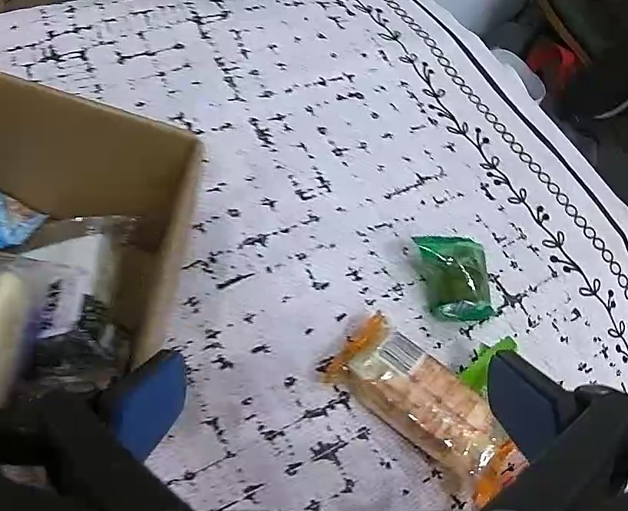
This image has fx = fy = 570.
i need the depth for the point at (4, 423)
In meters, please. 0.083 m
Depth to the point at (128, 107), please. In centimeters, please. 33.3 cm
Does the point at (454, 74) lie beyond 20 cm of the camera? yes
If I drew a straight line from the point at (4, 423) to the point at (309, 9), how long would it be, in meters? 0.397 m
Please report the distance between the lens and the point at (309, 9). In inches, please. 16.2 in
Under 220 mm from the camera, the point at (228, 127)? no
